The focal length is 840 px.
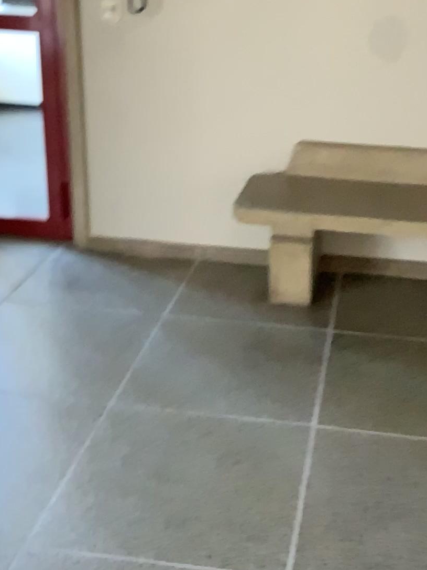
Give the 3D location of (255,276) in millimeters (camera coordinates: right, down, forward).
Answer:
(193, -40, 3856)

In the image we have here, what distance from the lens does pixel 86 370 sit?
10.2 ft

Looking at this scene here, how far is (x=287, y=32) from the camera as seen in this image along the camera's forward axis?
3.58m

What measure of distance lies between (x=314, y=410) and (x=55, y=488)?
0.87 m

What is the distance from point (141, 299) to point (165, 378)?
0.65 meters

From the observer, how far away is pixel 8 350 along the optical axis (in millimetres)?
3217

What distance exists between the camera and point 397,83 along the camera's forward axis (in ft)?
11.7

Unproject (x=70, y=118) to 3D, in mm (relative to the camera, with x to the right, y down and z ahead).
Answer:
(-672, -781, 3959)

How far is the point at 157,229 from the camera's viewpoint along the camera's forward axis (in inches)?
160

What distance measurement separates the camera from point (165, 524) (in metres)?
2.35

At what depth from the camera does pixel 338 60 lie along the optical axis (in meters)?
3.58

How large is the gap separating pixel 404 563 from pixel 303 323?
4.47ft

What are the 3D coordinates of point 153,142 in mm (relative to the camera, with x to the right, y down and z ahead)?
(-281, -663, 3911)

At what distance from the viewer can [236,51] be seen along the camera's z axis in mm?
3662

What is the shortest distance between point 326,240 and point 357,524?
4.75 feet

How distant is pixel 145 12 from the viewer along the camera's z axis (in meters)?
3.67
